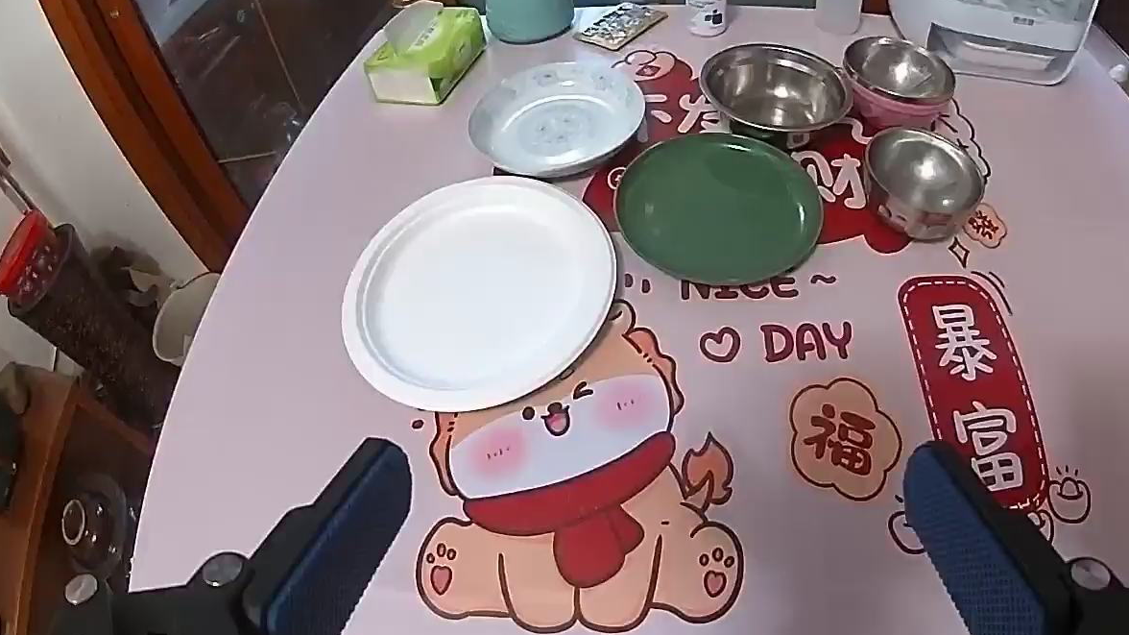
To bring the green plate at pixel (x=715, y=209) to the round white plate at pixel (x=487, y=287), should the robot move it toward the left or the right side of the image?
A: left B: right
A: left
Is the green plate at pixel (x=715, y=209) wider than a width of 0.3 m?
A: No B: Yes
A: No
